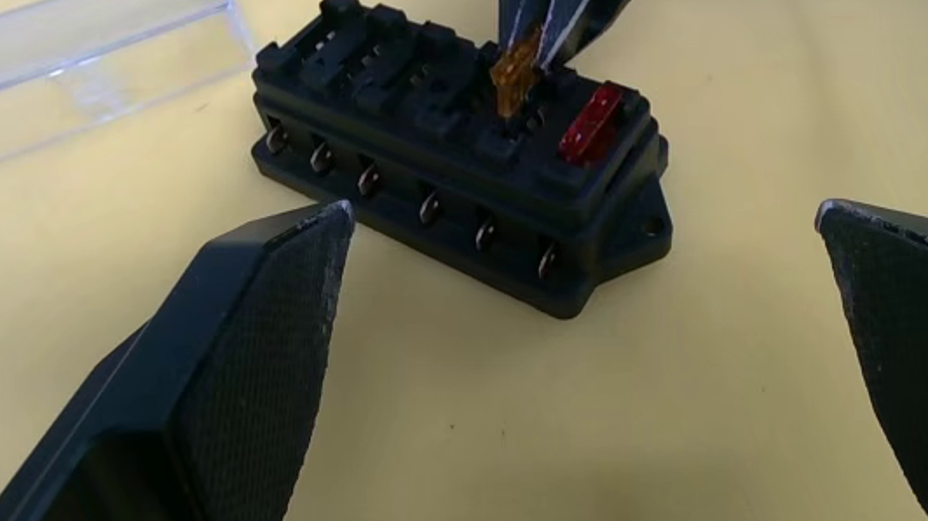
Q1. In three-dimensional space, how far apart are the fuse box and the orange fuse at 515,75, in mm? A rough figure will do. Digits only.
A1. 21

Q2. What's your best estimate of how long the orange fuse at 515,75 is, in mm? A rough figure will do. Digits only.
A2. 17

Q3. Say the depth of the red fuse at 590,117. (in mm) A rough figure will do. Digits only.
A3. 134

